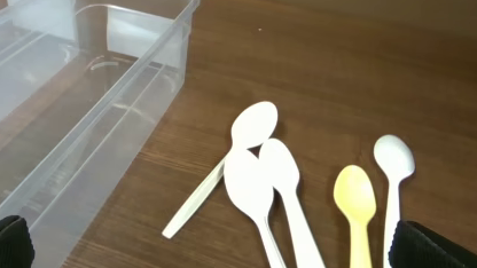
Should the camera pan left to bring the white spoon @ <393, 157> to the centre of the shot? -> No.
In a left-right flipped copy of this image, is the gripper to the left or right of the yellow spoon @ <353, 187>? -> Right.
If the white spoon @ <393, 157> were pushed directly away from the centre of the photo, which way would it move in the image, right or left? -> Right.
